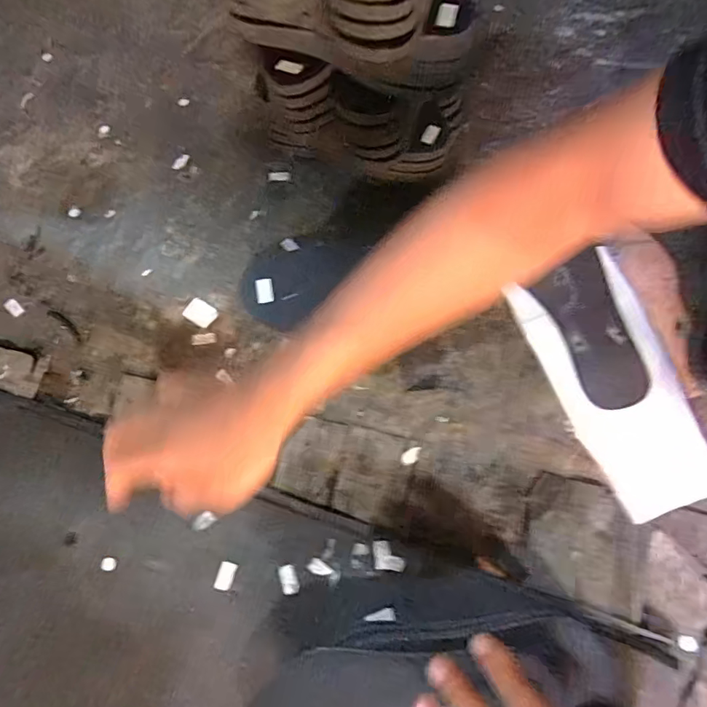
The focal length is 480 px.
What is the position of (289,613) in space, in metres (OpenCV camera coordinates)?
(-0.058, 0.229, 0.443)

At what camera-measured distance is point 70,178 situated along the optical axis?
60.3cm

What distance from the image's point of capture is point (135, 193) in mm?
589

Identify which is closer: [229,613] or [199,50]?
[229,613]

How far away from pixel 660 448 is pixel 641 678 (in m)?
0.196

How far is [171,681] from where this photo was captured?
430 millimetres

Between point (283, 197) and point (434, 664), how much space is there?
0.492 meters

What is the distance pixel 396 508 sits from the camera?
0.477 metres

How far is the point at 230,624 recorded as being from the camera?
44.2 centimetres

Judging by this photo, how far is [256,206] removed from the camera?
576 millimetres

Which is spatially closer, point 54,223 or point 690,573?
point 690,573

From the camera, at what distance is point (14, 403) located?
51.5 cm

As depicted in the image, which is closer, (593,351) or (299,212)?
(593,351)

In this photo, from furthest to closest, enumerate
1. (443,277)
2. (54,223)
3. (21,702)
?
1. (54,223)
2. (21,702)
3. (443,277)

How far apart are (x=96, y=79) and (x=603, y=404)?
761 millimetres

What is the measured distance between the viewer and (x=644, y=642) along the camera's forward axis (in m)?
0.436

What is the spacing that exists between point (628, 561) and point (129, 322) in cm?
56.1

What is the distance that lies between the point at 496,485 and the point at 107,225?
538 millimetres

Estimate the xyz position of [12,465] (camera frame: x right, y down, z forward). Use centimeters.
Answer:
(-35.3, 11.3, 49.2)

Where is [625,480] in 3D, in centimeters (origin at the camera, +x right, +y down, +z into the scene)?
(26.0, 11.9, 47.9)

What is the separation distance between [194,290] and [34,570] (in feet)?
1.041

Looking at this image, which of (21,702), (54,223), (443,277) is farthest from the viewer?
(54,223)

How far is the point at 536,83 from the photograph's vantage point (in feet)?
2.005
